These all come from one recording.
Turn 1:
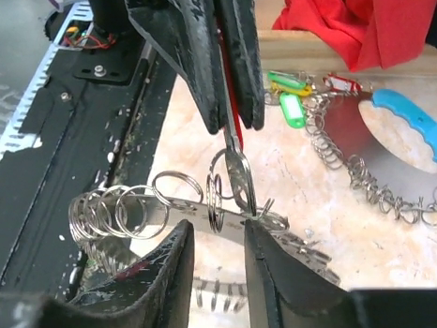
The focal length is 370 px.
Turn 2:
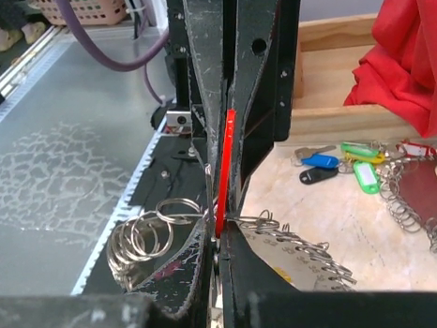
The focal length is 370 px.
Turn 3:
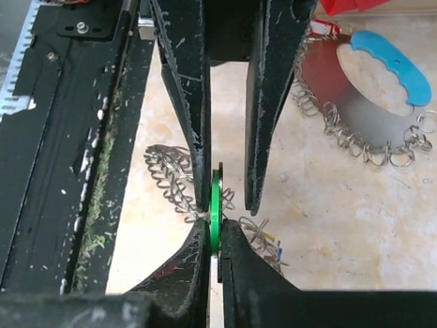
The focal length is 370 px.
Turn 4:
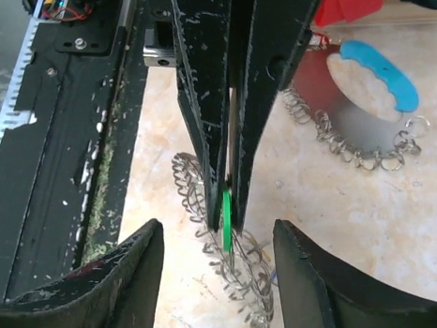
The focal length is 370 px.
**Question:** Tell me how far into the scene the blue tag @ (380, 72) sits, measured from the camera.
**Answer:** 17.0 inches.

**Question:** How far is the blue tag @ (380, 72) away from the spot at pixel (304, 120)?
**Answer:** 4.4 inches.

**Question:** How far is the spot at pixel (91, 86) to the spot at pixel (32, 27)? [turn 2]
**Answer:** 103.6 inches.

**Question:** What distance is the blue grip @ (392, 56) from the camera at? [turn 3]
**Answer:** 16.5 inches.

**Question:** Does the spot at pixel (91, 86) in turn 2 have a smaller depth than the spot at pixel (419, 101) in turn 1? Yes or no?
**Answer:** No.

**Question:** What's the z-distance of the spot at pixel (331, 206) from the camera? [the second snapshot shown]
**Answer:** 16.4 inches.

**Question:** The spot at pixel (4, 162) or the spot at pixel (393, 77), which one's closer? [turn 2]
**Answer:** The spot at pixel (393, 77).

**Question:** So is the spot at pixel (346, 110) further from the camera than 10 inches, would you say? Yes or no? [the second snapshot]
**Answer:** Yes.

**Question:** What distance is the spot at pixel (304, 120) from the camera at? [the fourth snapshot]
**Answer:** 16.4 inches.

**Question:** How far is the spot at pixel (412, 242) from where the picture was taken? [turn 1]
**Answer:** 13.1 inches.

